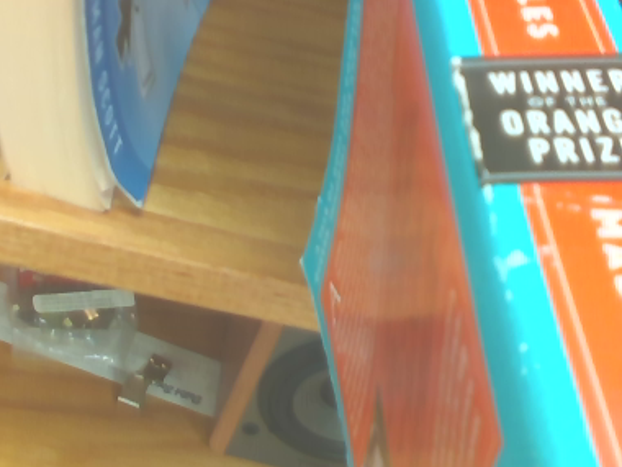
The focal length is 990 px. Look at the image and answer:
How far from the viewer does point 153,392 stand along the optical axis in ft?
2.151

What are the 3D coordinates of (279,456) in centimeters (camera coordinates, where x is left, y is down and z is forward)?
(2.1, 14.6, 64.5)

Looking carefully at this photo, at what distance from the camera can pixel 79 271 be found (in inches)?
11.61

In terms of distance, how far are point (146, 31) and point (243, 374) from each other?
1.045 ft

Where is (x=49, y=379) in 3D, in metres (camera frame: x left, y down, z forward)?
(0.169, 0.094, 0.633)

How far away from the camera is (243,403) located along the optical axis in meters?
0.614

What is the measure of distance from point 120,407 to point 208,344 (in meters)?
0.087

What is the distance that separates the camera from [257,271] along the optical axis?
0.992 feet

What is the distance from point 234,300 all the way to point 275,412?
0.329 meters

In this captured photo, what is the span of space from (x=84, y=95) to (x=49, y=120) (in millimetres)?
12

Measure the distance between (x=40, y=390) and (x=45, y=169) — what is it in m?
0.370

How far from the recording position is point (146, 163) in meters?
0.311

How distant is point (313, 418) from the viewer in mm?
627

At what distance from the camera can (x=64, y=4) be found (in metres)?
0.260

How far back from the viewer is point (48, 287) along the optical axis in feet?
2.166

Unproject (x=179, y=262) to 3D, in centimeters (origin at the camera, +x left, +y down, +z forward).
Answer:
(3.9, 0.9, 29.5)

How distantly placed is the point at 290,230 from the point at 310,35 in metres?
0.119

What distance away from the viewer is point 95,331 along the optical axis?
0.667 metres
